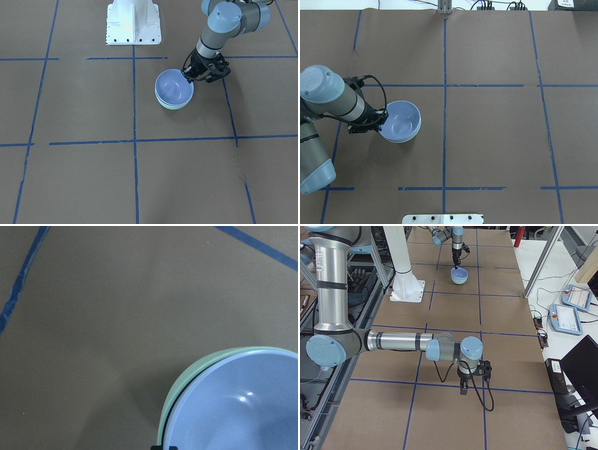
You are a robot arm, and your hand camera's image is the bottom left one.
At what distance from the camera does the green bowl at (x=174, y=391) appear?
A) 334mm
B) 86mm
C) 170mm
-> C
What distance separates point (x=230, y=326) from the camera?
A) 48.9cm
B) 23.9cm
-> B
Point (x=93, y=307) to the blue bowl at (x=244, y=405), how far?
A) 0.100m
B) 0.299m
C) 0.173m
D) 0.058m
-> C
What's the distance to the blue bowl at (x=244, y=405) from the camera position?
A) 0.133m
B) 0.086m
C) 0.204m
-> C
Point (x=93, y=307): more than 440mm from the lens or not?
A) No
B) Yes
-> A
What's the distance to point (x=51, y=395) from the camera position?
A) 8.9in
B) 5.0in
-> A
